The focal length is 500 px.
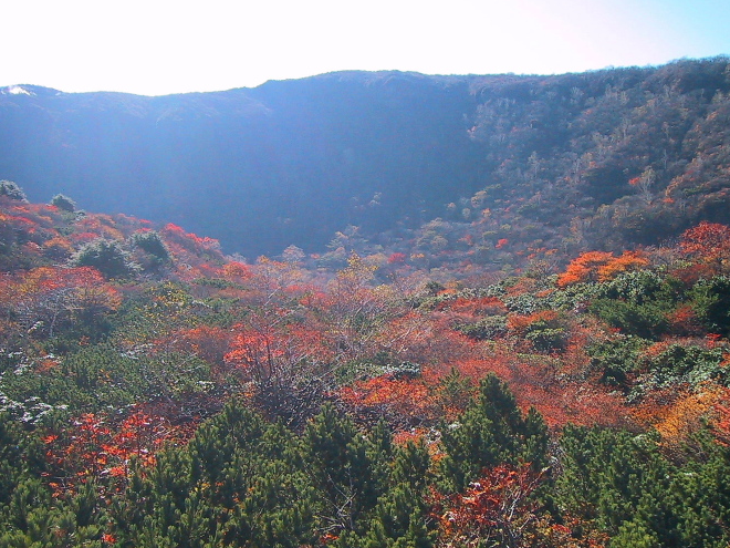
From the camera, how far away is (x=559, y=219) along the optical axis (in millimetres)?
48036

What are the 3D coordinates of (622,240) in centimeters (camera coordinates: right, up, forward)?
(1834, 236, 3593)

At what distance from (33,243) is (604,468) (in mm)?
29972

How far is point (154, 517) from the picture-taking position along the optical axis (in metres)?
5.93

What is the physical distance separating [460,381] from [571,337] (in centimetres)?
680

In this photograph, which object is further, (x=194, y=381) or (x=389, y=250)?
(x=389, y=250)

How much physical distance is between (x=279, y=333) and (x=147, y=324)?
5423mm

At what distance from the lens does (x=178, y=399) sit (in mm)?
12018

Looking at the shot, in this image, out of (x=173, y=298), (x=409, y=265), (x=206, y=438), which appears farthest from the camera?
(x=409, y=265)

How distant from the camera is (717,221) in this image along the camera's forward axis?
33334mm

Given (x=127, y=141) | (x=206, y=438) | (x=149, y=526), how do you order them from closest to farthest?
(x=149, y=526), (x=206, y=438), (x=127, y=141)

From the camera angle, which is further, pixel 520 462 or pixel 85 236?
pixel 85 236

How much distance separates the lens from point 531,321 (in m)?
18.2

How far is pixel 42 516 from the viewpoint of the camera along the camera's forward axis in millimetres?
5353

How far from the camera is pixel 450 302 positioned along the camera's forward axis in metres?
24.8

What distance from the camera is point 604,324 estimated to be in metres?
16.7

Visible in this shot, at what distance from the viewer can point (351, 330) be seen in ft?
58.8

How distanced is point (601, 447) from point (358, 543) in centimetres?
323

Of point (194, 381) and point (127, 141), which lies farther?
point (127, 141)

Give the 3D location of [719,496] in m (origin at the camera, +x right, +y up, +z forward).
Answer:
(3.44, -2.16, 4.91)

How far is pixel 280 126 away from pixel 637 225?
5227 cm

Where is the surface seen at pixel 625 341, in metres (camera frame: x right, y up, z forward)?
(7.70, -2.00, 14.88)

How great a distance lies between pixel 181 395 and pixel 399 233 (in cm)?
4541
